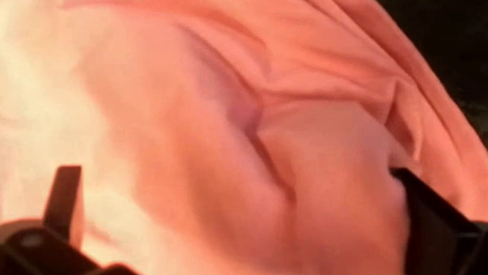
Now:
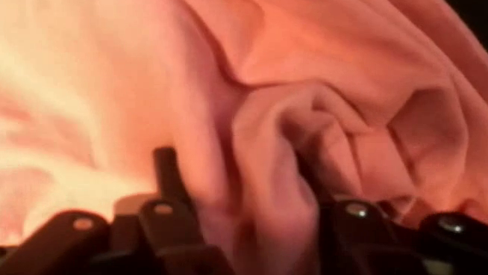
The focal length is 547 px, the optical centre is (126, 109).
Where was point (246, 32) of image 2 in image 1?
[237, 49]
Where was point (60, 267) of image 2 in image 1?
on the gripper
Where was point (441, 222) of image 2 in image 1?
on the gripper
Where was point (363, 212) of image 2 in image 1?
on the gripper
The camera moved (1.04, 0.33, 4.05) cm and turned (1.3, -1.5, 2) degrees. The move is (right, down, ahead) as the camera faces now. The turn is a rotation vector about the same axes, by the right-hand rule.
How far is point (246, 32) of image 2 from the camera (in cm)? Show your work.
Match in image 1: (237, 49)
Lens distortion: small
With the camera's turn undone = (237, 49) rotated by (-1.3, 1.5, -2) degrees = (250, 57)
Shift in y = 57 − 32 = 25 px
Pixels from centre = 57 − 109 = -52 px
Depth = (focal length × move down − pixels from centre × move ahead) ÷ shift = (547 × 0.33 − (-52) × 4.05) ÷ 25 = (180.51 − (-210.6)) ÷ 25 = 391.11 ÷ 25 = 15.6 cm
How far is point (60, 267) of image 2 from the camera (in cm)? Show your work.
Match in image 1: it moves with the camera, so can't triangulate
Depth ≈ 11.4 cm
